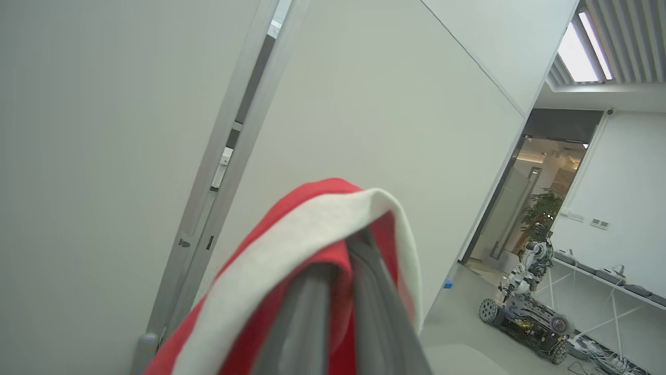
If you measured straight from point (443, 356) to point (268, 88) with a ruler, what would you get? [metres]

0.848 m.

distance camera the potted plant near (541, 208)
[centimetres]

384.0 cm.

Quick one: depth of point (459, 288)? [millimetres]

2598 mm.

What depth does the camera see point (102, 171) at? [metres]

0.445 m.

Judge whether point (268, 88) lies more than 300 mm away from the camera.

Yes.

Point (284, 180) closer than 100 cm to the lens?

Yes.

